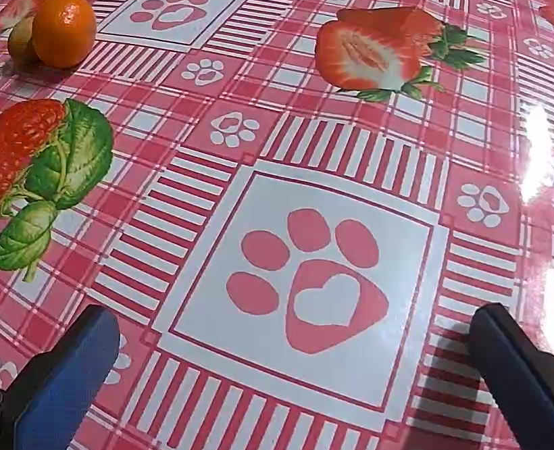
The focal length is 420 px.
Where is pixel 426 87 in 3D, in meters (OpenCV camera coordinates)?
(0.065, -0.059, 0.165)

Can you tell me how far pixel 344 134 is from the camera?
15.1 centimetres

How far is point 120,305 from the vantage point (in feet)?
0.394

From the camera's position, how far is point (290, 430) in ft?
0.327

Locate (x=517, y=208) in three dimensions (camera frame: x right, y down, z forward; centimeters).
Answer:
(8.6, -0.5, 13.2)

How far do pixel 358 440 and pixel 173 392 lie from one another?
0.168ft

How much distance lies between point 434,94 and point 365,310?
0.101 metres

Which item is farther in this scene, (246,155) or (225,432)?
(246,155)

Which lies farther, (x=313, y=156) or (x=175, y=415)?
(x=313, y=156)

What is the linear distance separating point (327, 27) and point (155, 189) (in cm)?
12.0

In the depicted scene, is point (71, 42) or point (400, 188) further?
point (71, 42)

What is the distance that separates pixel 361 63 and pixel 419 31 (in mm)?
45

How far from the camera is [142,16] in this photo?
0.674 feet

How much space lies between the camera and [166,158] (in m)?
0.150

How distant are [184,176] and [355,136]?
64 millimetres

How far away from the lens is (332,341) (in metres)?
0.112

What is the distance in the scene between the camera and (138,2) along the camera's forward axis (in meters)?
0.216

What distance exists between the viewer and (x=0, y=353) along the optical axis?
0.111 metres

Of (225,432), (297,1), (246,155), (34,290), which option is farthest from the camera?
(297,1)

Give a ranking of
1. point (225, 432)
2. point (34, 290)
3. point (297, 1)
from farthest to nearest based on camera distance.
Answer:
point (297, 1) > point (34, 290) > point (225, 432)

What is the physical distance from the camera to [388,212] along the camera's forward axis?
0.133 metres

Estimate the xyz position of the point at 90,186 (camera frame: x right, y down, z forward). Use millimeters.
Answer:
(-70, -13, 144)

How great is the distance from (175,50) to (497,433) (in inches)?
7.99
